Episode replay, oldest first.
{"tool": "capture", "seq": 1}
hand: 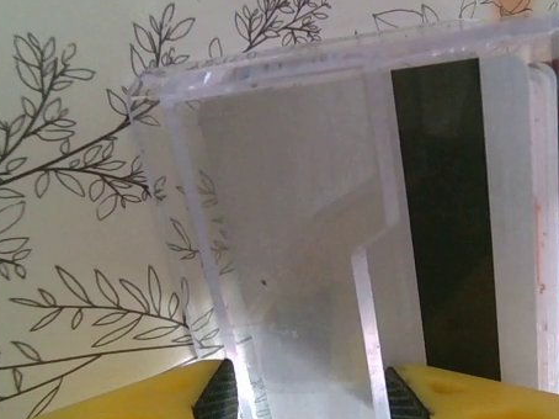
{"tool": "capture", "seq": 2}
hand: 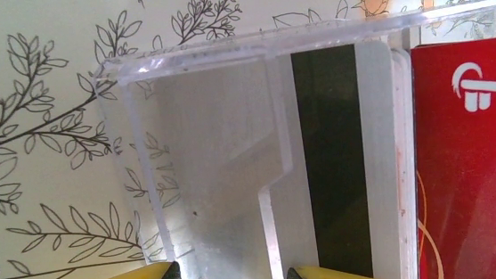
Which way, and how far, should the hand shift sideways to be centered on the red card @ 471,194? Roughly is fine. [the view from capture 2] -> right: 2 inches
